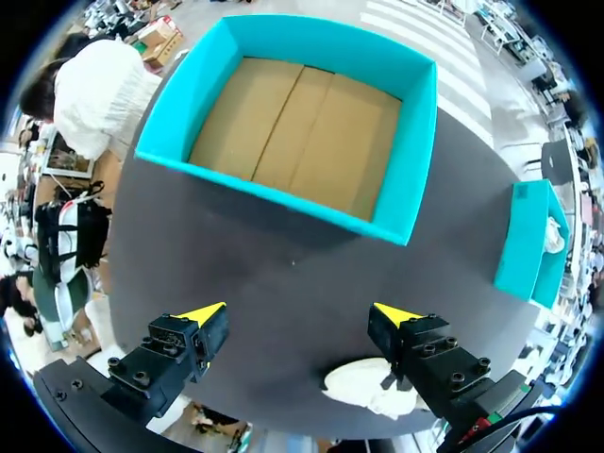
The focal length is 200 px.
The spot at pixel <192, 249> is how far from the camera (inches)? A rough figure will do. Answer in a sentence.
From the viewpoint of this photo, the spot at pixel <192, 249> is 14 in away.
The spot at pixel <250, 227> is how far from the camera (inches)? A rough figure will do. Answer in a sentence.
From the viewpoint of this photo, the spot at pixel <250, 227> is 13 in away.
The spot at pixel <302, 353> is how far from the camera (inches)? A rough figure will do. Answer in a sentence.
From the viewpoint of this photo, the spot at pixel <302, 353> is 14 in away.
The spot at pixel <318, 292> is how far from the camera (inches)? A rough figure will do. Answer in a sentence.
From the viewpoint of this photo, the spot at pixel <318, 292> is 13 in away.
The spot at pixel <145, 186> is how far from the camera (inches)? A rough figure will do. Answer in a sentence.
From the viewpoint of this photo, the spot at pixel <145, 186> is 13 in away.
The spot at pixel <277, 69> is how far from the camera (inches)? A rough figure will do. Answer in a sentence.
From the viewpoint of this photo, the spot at pixel <277, 69> is 12 in away.
